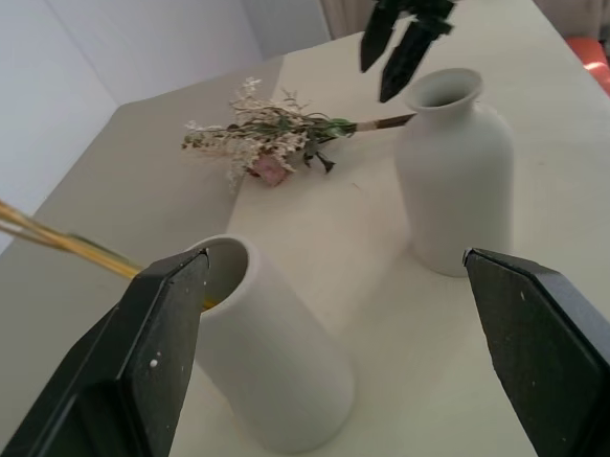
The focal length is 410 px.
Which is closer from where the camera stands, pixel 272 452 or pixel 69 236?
pixel 69 236

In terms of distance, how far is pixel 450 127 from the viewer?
0.249 metres

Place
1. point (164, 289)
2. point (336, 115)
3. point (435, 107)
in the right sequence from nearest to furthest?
point (164, 289), point (435, 107), point (336, 115)

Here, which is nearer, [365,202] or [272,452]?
[272,452]

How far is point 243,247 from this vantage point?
215mm

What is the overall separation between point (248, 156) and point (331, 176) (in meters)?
0.096

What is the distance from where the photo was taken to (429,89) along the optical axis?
0.271 metres

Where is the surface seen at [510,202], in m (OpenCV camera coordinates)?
(0.148, -0.019, 0.296)

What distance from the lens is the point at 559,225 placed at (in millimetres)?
316

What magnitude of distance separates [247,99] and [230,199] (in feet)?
0.391

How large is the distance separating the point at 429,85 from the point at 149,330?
0.256 meters

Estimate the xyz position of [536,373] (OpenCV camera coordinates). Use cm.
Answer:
(4.3, 2.7, 7.5)

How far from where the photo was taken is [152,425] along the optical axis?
0.066 meters

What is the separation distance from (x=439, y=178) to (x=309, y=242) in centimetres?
16.6

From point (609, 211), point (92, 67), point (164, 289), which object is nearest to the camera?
point (164, 289)

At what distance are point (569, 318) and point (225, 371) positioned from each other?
0.190 metres

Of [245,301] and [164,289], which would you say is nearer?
[164,289]

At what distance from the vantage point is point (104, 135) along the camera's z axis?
81.9 cm

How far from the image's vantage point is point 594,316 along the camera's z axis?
0.067m

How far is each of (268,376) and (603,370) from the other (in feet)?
0.630

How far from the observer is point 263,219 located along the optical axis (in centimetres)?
44.9

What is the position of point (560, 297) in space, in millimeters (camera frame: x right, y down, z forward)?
(44, 12, 71)

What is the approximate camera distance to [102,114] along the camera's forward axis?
0.866 m
